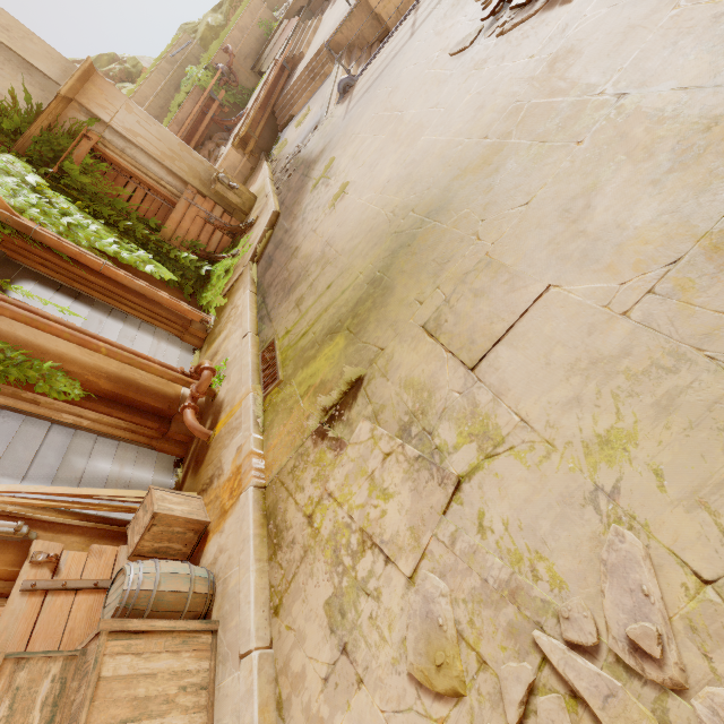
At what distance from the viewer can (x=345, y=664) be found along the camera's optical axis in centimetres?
248

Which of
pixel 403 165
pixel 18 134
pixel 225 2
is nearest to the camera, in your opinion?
pixel 403 165

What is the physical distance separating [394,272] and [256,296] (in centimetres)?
405

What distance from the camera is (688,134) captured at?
2.40m

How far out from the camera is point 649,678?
4.86 feet

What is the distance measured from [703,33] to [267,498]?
17.8ft

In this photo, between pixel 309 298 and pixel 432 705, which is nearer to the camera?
pixel 432 705

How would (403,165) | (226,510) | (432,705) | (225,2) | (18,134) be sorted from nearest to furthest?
(432,705) → (226,510) → (403,165) → (18,134) → (225,2)

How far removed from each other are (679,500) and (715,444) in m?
0.31

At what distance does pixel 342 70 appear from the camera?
11406 mm

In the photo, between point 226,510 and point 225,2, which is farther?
point 225,2

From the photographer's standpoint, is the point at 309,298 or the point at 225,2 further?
the point at 225,2

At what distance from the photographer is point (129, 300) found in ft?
23.8

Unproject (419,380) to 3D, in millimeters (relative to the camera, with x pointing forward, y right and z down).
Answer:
(3154, 498, 163)

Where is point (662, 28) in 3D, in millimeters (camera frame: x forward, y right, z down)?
(2934, 2434, -2700)

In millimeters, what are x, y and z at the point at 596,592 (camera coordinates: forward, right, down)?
(1733, 1124, 1102)

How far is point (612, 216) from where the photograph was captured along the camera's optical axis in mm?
2525

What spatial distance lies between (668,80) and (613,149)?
0.59 metres

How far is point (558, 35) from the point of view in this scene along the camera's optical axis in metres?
3.90

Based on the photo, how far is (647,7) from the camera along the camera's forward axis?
3.15 meters

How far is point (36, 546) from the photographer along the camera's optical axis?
3.64 m

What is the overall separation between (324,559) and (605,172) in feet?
12.4

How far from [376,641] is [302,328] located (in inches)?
149
